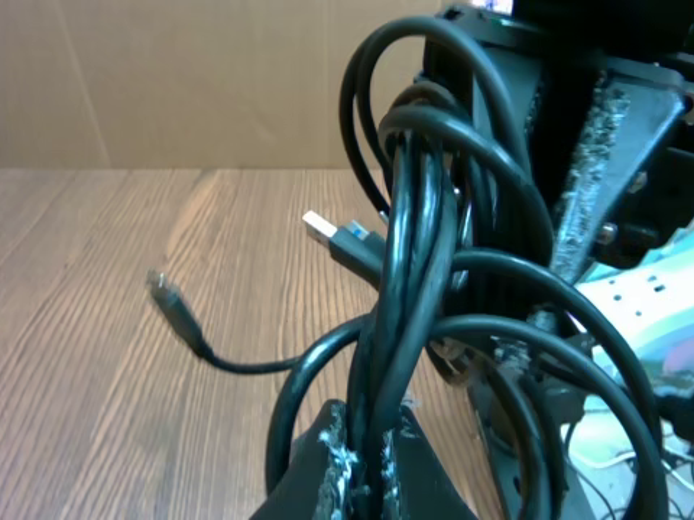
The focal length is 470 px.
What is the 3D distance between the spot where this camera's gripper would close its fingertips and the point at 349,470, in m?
0.018

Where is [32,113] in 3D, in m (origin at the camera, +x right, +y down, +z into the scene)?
(-0.506, -0.237, 0.787)

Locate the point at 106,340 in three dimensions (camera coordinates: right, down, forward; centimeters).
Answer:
(-26.9, 9.0, 54.4)

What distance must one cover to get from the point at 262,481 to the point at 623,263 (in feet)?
1.199

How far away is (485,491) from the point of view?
1.341 ft

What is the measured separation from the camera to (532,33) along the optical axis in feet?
0.428

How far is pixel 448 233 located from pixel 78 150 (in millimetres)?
895

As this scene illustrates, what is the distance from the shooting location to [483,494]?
0.407 metres

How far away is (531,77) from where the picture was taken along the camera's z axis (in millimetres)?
124

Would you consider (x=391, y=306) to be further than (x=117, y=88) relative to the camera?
No

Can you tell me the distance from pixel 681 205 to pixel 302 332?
1.473 ft

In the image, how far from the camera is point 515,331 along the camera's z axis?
0.092m

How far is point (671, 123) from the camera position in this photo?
11.3cm

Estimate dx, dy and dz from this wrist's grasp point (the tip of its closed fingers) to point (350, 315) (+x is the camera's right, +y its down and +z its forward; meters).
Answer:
(0.000, 0.034, 0.482)

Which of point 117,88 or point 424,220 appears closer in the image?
point 424,220

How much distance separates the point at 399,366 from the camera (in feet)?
0.275

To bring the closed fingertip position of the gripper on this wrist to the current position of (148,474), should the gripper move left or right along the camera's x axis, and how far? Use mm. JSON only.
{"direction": "left", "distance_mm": 179}

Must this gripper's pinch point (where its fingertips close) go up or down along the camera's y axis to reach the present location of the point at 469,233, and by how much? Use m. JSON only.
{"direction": "up", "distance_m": 0.040}

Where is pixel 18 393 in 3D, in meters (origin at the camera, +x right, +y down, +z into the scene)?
(-0.327, 0.134, 0.487)

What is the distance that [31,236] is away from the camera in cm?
69.2

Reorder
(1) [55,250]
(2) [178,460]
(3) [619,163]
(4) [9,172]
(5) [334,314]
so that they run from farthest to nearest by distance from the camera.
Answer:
(4) [9,172]
(1) [55,250]
(5) [334,314]
(2) [178,460]
(3) [619,163]

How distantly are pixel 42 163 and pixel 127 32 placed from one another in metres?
0.293

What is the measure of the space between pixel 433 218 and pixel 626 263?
0.356ft

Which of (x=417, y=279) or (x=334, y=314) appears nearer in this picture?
(x=417, y=279)

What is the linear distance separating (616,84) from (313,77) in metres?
0.706

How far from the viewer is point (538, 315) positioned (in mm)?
104

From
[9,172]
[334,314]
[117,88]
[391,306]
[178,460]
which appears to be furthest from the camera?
[9,172]
